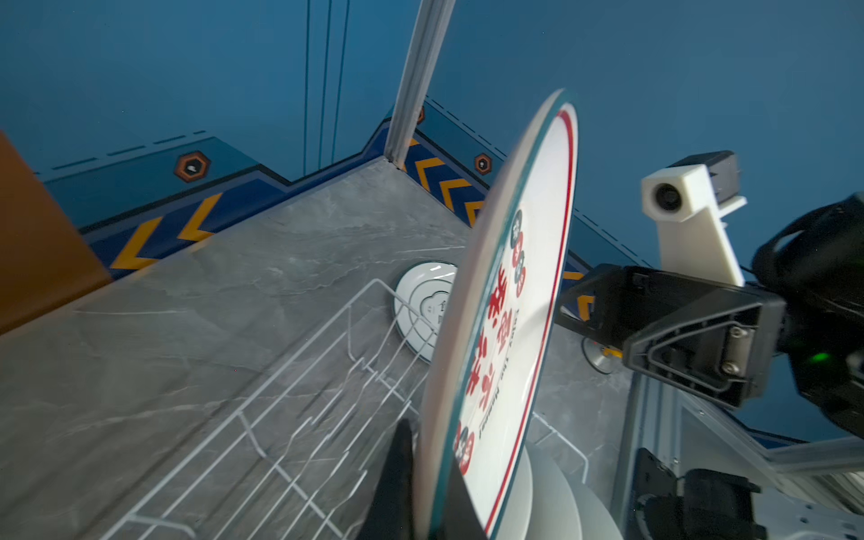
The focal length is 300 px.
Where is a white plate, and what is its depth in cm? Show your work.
Position in the image: (424, 285)
Opposite edges: (407, 344), (431, 261)
Size in the image = sqrt((431 - 407)**2 + (344 - 261)**2) = 86 px
True size ~ 15.1 cm
Depth = focal length * true size / size in the image = 300 * 15.1 / 86 = 52.7 cm
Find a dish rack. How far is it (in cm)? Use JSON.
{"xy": [280, 475], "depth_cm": 34.7}
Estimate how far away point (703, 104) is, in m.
0.449
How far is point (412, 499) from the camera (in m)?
0.064
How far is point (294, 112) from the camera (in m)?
0.491
